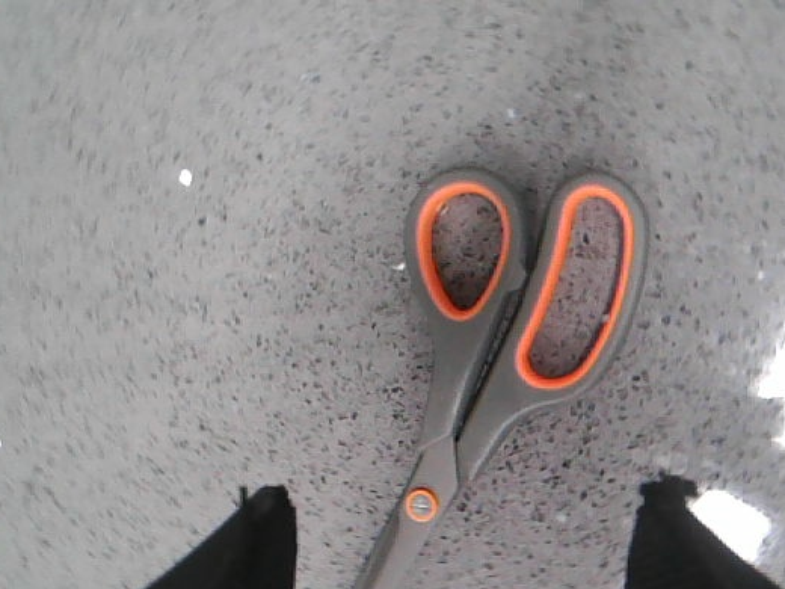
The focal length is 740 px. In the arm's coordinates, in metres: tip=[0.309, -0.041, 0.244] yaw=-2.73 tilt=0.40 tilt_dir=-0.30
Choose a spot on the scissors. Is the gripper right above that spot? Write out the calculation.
Scissors: at (486, 384)
Where the gripper would land: (572, 406)
Error right in the image: about -0.028 m
Error up in the image: about 0.004 m
Image right, in the arm's axes = (cos(yaw), sin(yaw)) = (cos(-2.73), sin(-2.73)) = (-0.916, -0.400)
Image up, in the arm's axes = (-sin(yaw), cos(yaw)) = (0.400, -0.916)
Move = error right * image right + error up * image up = -0.028 * (-0.916, -0.400) + 0.004 * (0.400, -0.916) = (0.027, 0.008) m
Target = tip + move = (0.309, -0.041) + (0.027, 0.008) = (0.336, -0.033) m
Distance to move = sqrt(0.027^2 + 0.008^2) = 0.028 m
Lined up (within 0.02 m)? 0.028 >= 0.02, so no
